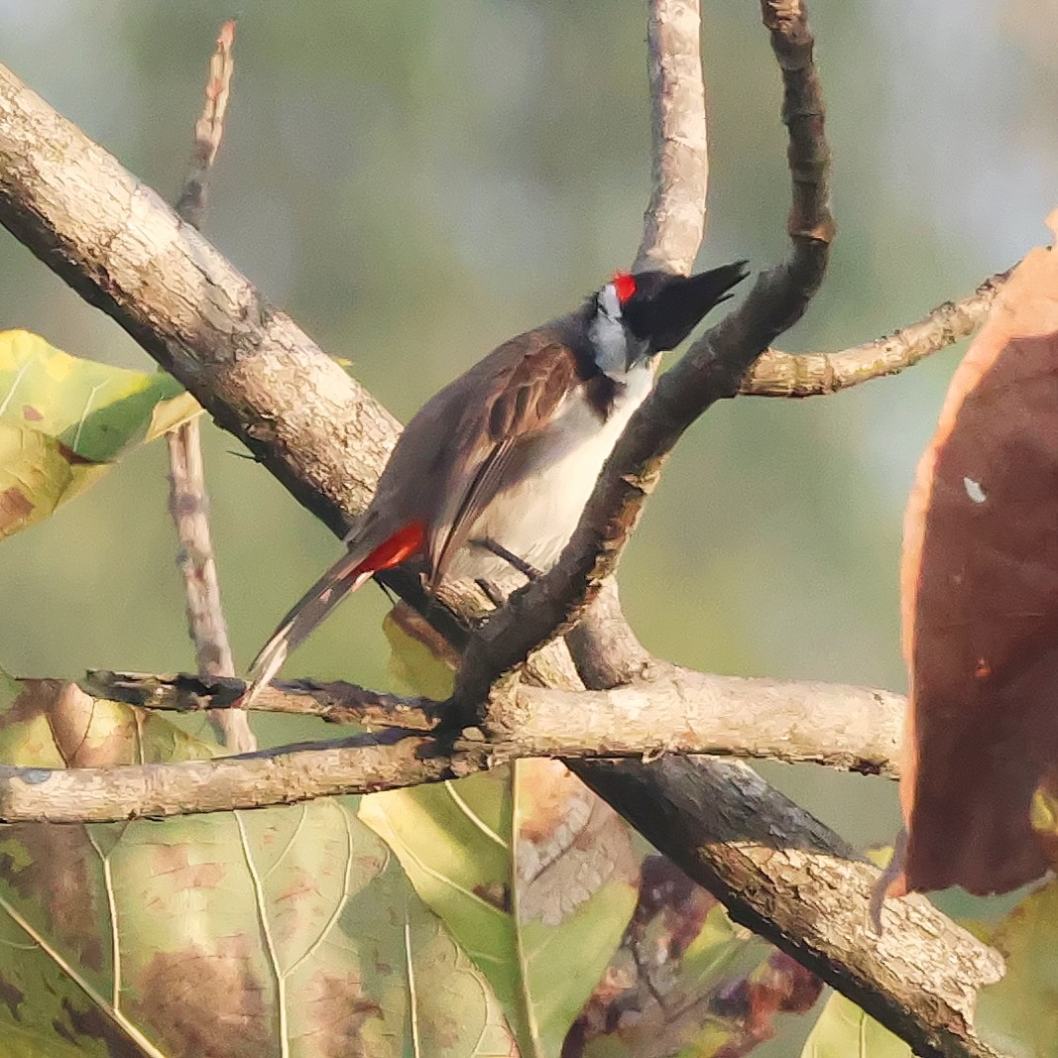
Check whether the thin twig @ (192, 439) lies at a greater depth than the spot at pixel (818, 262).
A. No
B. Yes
B
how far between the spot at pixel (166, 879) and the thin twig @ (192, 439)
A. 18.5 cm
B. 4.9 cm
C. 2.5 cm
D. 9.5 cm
A
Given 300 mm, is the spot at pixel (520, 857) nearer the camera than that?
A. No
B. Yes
A
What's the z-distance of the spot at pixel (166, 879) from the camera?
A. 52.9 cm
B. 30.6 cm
A
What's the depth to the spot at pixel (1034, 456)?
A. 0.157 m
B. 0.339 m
B
